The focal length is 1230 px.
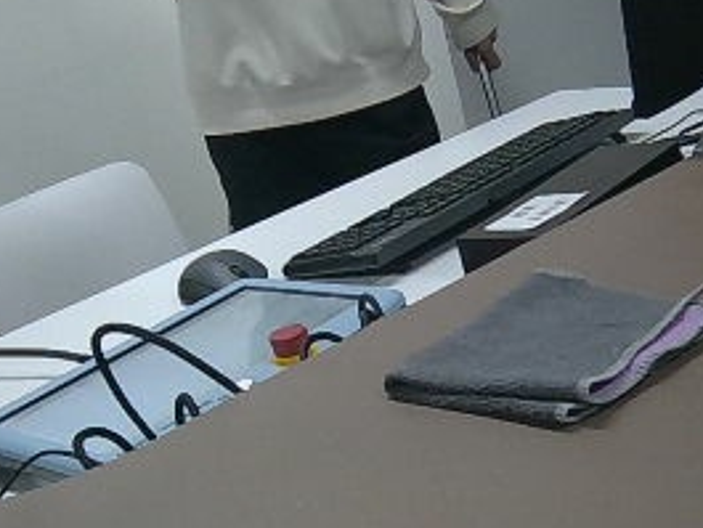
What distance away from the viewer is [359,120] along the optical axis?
1686 millimetres

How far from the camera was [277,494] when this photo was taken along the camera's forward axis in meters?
0.52

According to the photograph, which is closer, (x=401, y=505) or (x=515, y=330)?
(x=401, y=505)

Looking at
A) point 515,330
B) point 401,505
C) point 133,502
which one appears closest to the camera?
point 401,505

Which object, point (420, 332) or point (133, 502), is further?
point (420, 332)

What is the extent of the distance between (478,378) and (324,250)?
2.076 feet

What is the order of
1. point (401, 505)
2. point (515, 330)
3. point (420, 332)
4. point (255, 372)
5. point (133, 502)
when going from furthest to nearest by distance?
point (255, 372) → point (420, 332) → point (515, 330) → point (133, 502) → point (401, 505)

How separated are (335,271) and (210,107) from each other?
0.61 meters

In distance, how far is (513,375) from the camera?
545 mm

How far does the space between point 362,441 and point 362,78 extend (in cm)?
115.5

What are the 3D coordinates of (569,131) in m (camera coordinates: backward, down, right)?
(-1.348, -0.143, 0.236)

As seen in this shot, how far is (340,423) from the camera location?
0.58m

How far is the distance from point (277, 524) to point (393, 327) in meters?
0.21

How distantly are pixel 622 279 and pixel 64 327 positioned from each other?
28.65 inches

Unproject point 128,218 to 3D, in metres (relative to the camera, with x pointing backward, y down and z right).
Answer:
(-1.849, -0.064, -0.325)

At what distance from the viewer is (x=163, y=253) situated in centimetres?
188.8

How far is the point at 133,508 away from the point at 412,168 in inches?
39.83

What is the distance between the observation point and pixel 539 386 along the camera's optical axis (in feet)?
1.72

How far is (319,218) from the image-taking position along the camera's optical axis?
1.38 meters

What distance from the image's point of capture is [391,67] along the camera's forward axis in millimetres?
1681

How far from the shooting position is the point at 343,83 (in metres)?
1.66

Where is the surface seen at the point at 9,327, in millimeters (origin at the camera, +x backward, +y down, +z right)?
(-1765, 91, -479)

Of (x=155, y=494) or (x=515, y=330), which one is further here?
(x=515, y=330)
